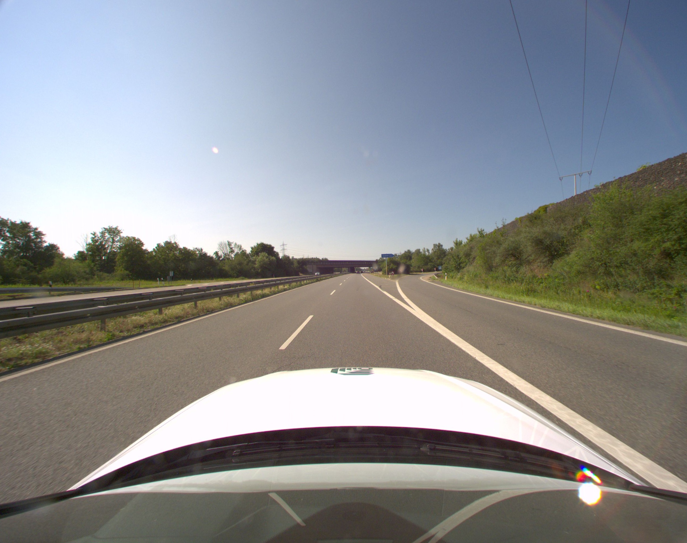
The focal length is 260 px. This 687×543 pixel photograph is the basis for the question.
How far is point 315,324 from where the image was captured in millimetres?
7410

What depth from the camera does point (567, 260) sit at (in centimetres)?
1406

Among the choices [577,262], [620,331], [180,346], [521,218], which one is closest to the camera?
[180,346]

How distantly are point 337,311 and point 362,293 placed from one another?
7.48 metres

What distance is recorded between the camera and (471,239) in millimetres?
38650

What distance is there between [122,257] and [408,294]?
8594 centimetres

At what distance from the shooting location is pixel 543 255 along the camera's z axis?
17.3 m

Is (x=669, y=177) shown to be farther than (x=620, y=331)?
Yes

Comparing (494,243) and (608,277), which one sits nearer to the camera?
(608,277)

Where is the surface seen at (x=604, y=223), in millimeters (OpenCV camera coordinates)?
(13802, -2488, 13848)

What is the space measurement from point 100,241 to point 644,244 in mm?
110631

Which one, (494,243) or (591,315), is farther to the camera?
(494,243)

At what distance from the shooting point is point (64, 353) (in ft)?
16.7

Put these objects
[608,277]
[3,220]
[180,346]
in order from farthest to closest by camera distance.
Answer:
1. [3,220]
2. [608,277]
3. [180,346]

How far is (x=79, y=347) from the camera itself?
5501 mm

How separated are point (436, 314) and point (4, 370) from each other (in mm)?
9800

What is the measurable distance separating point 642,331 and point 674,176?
13.5 metres

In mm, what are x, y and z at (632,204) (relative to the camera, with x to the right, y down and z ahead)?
(14218, -3254, 12858)

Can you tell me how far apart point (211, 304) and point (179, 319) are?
10.1 ft

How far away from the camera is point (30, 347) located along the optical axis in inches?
198

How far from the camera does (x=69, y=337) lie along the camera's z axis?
6461 millimetres

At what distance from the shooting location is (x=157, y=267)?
74541 millimetres

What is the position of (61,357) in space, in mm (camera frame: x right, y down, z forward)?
(-5337, 1597, 4777)
